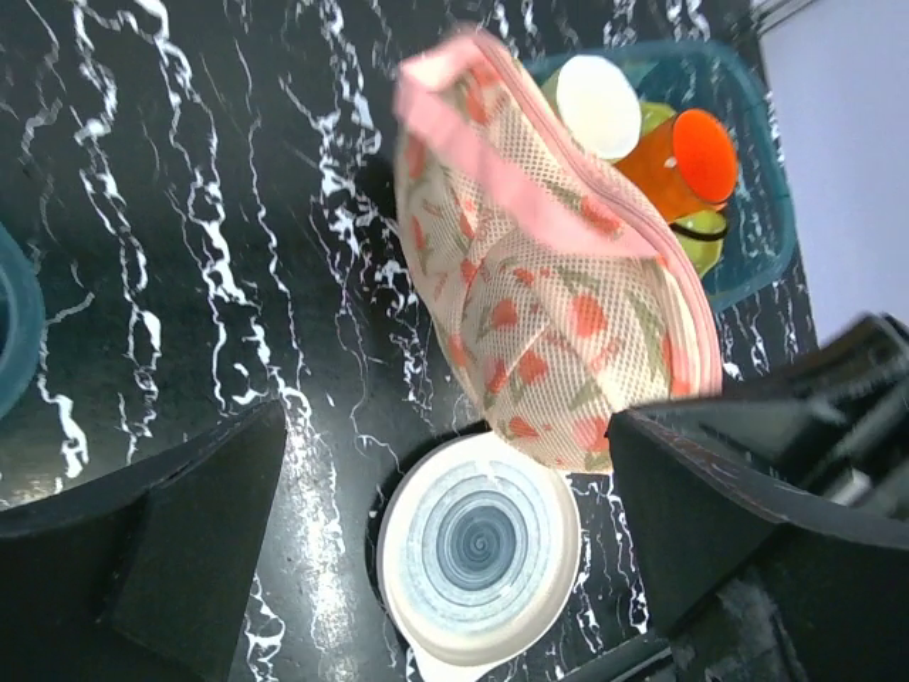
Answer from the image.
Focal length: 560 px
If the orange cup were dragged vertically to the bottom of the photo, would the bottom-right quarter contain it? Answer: Yes
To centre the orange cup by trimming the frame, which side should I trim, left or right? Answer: Left
